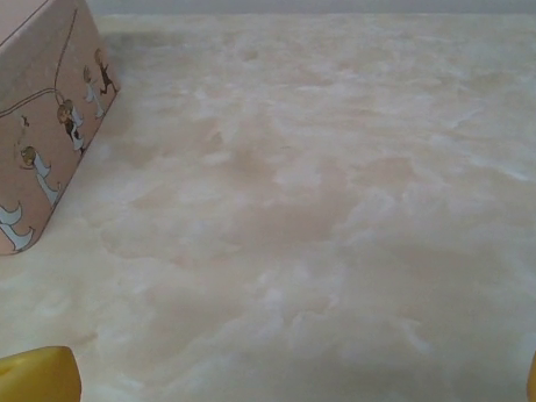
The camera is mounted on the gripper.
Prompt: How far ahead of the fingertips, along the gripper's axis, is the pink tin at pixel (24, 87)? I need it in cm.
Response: 17.5

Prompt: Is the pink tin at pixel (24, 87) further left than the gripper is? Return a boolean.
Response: True

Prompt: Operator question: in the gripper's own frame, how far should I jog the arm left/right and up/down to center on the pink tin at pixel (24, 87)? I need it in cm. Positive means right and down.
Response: (-14.8, -2.0)

